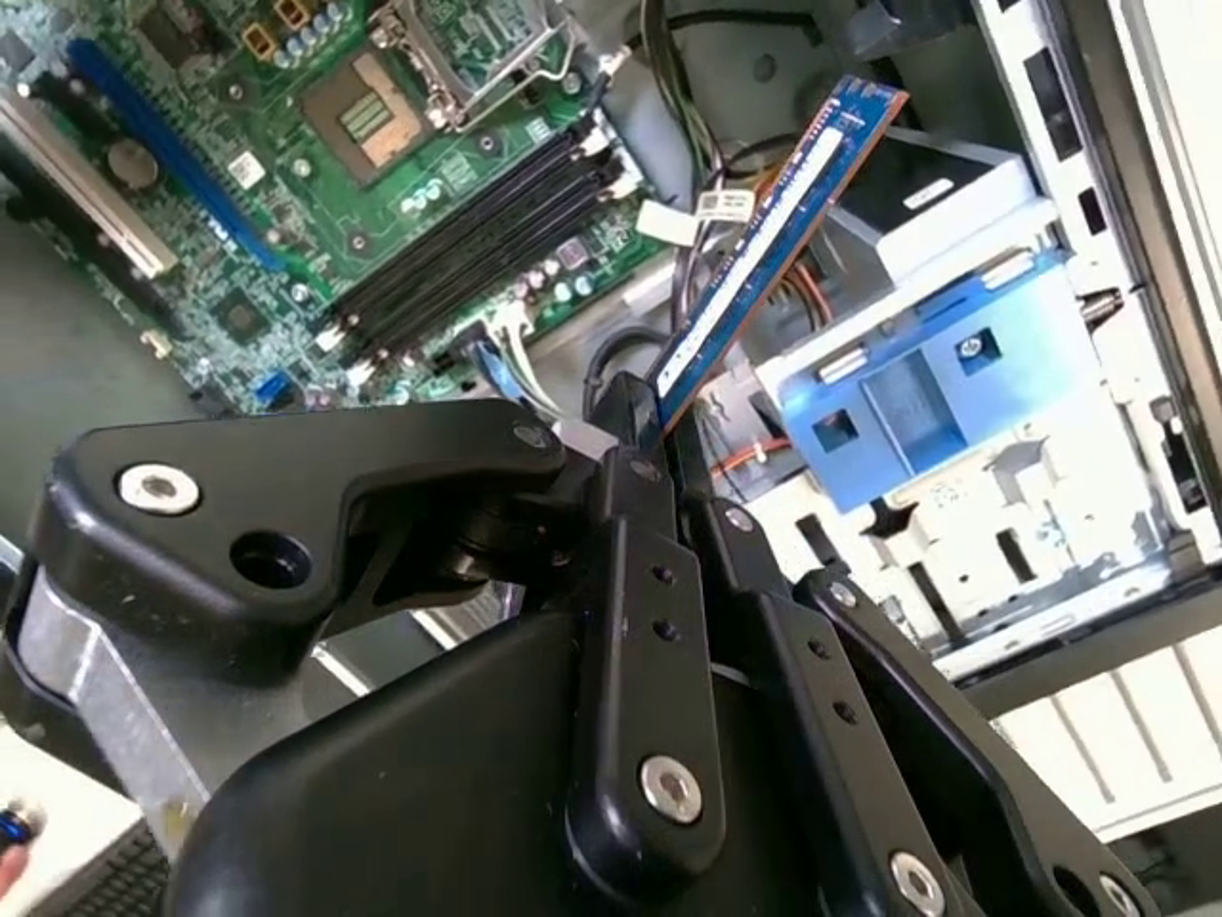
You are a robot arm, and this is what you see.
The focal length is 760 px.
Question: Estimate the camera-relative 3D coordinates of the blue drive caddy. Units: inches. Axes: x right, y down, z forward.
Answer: 3.5, -0.6, 8.6

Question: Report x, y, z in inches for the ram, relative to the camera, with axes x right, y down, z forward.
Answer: 1.2, -1.7, 5.3

